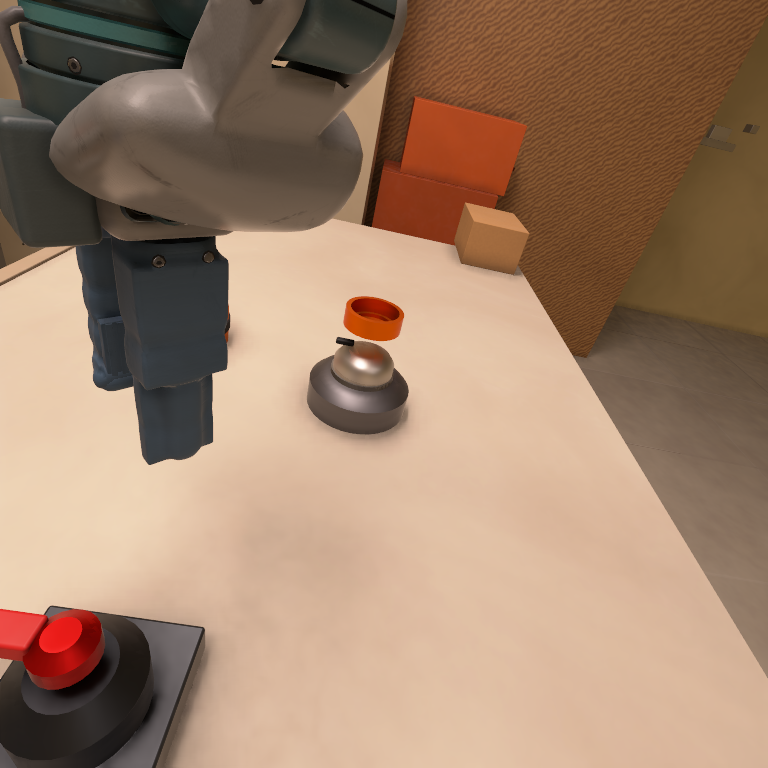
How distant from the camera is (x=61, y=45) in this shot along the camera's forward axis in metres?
0.119

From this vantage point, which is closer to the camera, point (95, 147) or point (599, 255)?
point (95, 147)

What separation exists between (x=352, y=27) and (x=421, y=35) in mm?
2179

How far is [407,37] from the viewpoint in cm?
182.3

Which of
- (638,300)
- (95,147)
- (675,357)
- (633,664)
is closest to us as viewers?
(95,147)

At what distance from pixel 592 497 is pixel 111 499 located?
0.464 meters

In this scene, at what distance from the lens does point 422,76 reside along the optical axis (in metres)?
1.892

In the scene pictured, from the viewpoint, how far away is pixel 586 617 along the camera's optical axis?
1.230ft

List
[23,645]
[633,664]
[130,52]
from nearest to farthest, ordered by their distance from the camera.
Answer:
1. [130,52]
2. [23,645]
3. [633,664]

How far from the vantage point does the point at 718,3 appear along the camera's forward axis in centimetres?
173.3

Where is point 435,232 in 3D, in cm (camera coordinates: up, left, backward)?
(64.1, -21.8, -195.0)

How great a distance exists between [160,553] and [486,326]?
624mm

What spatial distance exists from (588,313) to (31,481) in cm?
252.6

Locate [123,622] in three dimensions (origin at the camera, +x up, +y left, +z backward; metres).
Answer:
(-0.131, 0.143, -0.252)

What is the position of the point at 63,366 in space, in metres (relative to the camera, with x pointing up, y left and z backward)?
(0.019, 0.344, -0.495)

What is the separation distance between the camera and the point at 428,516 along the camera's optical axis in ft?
1.404

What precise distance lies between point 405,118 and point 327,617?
210.6cm

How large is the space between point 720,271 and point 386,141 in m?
2.747

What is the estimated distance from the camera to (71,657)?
20.2 cm

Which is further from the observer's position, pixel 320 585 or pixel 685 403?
pixel 685 403

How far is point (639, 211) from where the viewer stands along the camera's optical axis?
215.3 centimetres

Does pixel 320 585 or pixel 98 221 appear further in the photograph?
pixel 320 585

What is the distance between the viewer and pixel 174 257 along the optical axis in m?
0.164
